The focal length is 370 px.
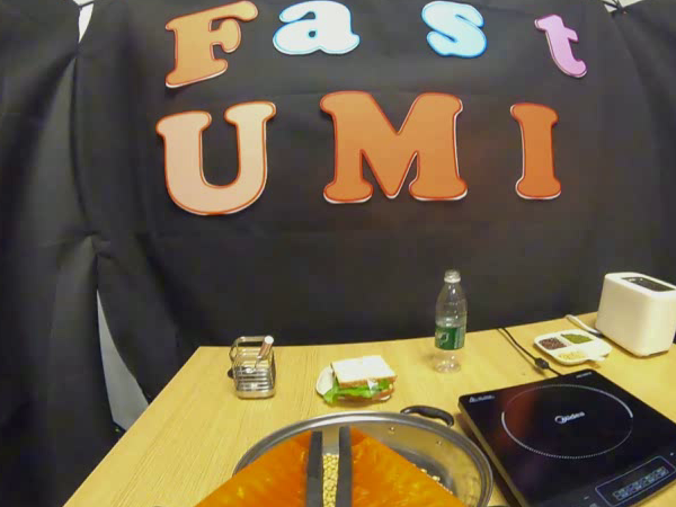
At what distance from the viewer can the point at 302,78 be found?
80.9cm

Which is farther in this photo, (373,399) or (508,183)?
(508,183)

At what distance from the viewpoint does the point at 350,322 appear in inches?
36.29

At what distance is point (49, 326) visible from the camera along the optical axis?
0.63 meters

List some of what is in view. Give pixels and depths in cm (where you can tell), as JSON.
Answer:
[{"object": "white toaster", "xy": [640, 312]}, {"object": "plate", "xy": [327, 383], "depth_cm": 62.7}, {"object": "wire holder", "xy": [251, 367]}, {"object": "wooden table", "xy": [169, 451], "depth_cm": 41.5}, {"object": "water bottle", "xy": [450, 321]}, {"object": "black induction cooktop", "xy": [580, 451], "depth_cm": 29.8}]

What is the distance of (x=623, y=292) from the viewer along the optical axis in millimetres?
621

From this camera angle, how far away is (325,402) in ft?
1.93

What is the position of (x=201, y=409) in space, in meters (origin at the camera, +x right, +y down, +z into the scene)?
(-0.240, 0.313, 0.547)

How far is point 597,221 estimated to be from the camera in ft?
2.78

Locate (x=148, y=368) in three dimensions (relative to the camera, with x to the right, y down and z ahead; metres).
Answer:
(-0.558, 0.387, 0.904)

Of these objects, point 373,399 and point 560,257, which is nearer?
point 373,399

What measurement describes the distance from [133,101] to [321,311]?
84.4cm

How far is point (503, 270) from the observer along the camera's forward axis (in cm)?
88.3

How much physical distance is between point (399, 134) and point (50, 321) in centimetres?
100.5

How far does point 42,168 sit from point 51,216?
14.5 cm

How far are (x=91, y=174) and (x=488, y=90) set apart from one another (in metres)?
1.09

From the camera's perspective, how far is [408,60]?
803mm
